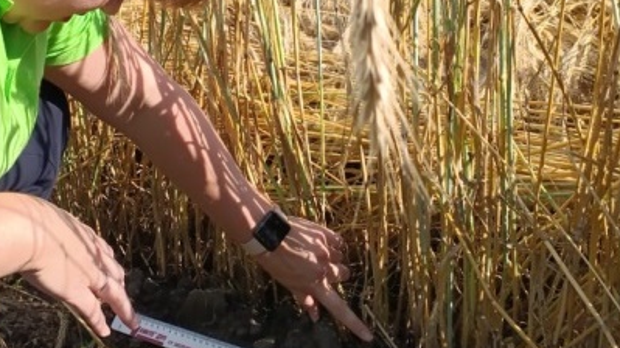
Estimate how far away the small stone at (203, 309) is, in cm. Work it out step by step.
Edges: (180, 307), (227, 306)
Real size ≈ 7.6 cm
Apparent size = sqrt((227 - 180)^2 + (307 - 306)^2) = 47 px
Focal length ≈ 1050 px
Distance from the camera = focal length * real size / apparent size = 1050 * 7.6 / 47 = 169.8 cm
